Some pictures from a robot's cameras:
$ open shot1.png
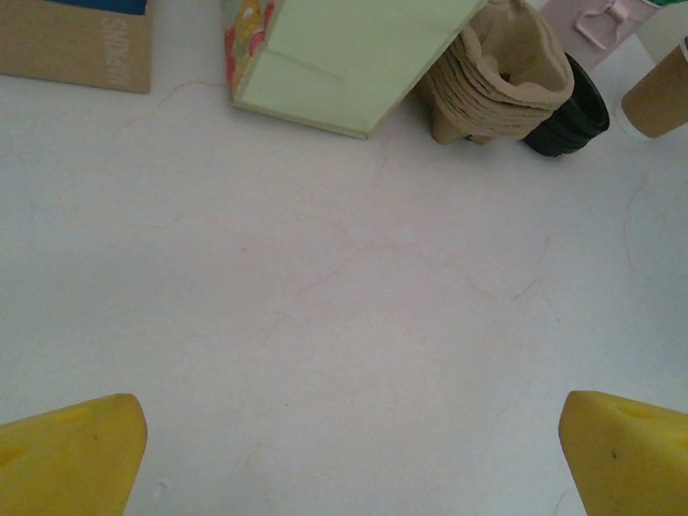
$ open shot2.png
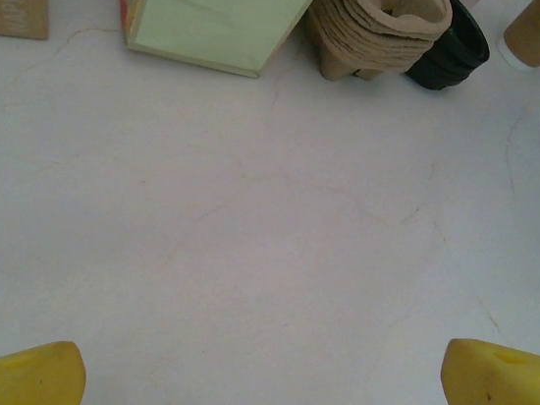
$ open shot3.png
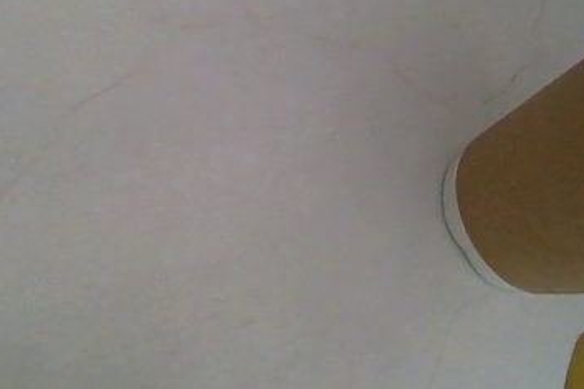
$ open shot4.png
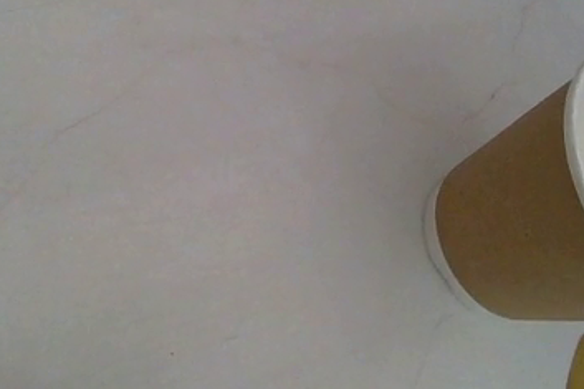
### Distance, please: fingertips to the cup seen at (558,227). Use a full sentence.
The distance from the fingertips to the cup seen at (558,227) is 0.124 m.

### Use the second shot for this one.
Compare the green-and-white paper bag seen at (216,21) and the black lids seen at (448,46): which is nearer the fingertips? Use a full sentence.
If you compare the green-and-white paper bag seen at (216,21) and the black lids seen at (448,46), the one nearest the gripper jaws is the green-and-white paper bag.

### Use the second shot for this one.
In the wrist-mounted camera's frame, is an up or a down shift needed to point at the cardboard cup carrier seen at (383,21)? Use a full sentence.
In the camera picture, the jaws need to travel toward the cardboard cup carrier seen at (383,21) by going up.

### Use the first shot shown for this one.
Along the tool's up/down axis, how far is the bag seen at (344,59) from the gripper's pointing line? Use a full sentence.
Aligning the fingers with the bag seen at (344,59), as seen in the wrist camera, takes a vertical move of 0.069 m up.

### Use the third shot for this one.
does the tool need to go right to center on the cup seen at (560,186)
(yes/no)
yes

